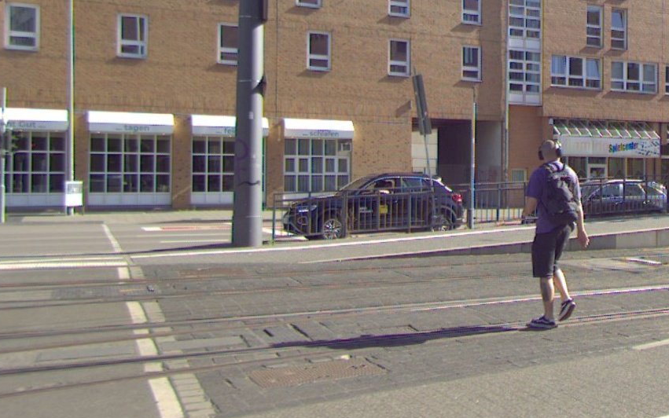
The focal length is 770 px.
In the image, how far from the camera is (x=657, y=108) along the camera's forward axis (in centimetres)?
4151

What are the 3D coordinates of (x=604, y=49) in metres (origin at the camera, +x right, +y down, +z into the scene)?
(14.75, -8.40, 40.32)

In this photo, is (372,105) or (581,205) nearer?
(581,205)

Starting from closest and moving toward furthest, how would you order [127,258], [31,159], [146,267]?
[146,267] → [127,258] → [31,159]

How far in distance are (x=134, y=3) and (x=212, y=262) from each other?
79.1 feet

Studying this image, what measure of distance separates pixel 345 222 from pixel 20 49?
70.3 ft

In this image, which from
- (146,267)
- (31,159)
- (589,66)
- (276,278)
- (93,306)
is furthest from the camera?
(589,66)

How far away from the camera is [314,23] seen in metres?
35.9

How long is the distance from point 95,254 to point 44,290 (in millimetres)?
3731

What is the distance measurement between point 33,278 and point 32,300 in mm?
1976

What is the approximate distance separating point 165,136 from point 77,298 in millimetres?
26135

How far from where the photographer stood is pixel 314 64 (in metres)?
36.0

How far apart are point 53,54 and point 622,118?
93.3ft

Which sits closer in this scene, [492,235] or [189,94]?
[492,235]

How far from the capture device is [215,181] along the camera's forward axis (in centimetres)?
3658

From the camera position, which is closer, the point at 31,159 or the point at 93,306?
the point at 93,306

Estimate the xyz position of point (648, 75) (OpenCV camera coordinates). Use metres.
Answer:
(17.78, -7.28, 41.48)

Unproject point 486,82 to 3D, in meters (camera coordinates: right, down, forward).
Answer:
(7.66, -6.12, 38.41)

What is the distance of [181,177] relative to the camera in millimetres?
34615

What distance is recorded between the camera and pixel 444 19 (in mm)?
37648

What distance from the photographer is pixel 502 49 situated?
38.5 metres

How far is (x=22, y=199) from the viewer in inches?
1312

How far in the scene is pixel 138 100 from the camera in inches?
1341
